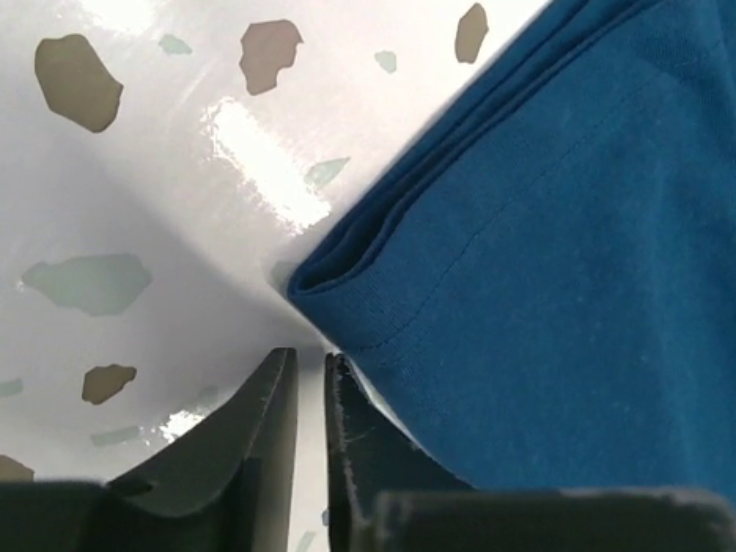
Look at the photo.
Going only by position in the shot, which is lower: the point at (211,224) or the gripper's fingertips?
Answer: the gripper's fingertips
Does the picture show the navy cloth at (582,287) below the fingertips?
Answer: no
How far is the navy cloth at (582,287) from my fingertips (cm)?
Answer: 8.4 centimetres
